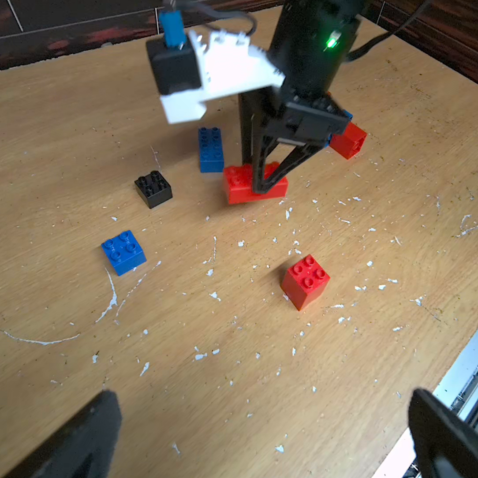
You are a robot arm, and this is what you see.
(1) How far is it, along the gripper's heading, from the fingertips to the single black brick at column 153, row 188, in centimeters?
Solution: 27.5 cm in the pointing direction.
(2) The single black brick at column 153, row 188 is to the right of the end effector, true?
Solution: nope
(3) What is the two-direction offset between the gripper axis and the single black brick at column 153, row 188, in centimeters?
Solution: You'd move 12.1 cm left and 2.6 cm down.
